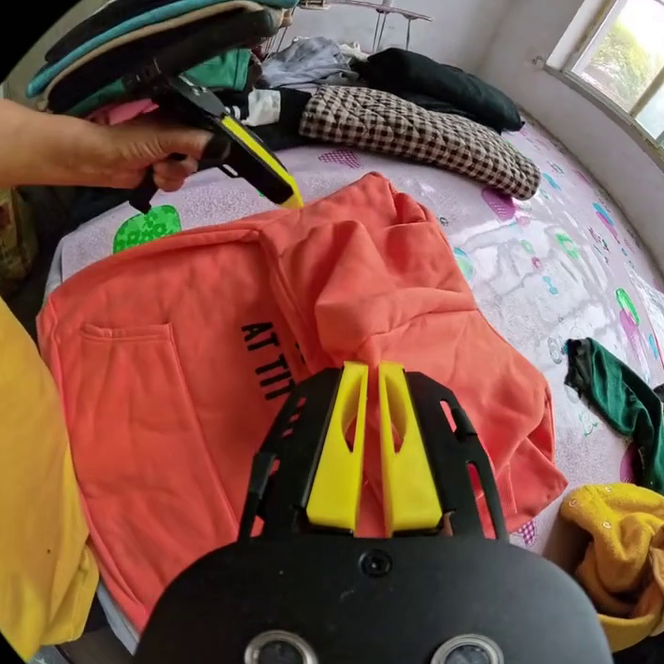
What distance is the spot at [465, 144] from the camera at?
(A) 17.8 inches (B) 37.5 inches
(A)
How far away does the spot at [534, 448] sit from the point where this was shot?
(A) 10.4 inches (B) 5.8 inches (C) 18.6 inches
(A)
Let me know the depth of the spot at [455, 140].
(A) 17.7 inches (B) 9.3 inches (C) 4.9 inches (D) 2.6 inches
(A)
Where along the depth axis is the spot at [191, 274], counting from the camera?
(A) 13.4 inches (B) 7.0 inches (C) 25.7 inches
(A)
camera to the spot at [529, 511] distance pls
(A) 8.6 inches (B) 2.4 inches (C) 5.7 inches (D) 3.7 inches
(A)
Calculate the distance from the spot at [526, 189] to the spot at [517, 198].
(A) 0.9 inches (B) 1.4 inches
(B)
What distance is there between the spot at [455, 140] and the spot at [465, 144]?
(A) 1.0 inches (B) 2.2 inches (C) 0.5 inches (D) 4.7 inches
(A)
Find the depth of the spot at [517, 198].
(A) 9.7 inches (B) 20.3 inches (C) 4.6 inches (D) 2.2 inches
(B)
